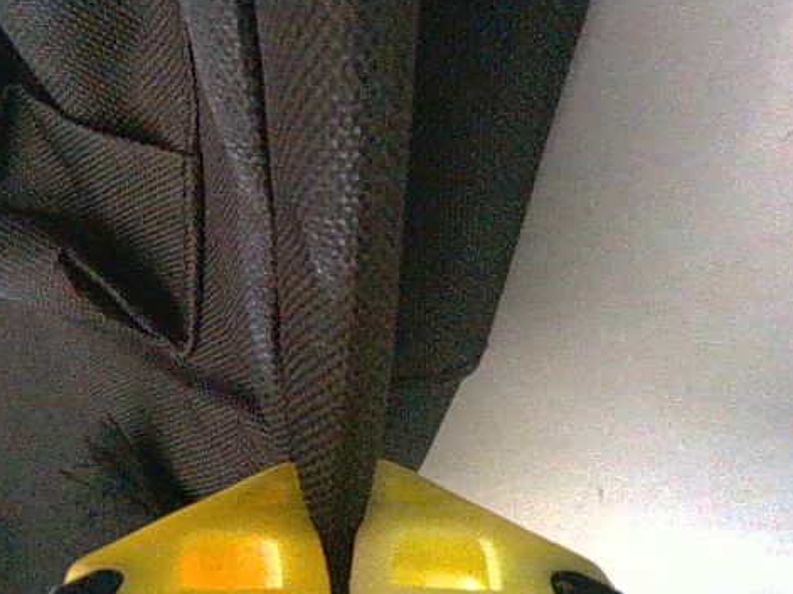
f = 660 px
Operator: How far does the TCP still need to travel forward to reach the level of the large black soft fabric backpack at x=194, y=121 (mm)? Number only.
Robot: 55
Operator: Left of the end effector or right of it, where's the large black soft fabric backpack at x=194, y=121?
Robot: left
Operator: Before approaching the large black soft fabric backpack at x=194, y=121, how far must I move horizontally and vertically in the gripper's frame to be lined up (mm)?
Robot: 27 left, 39 up
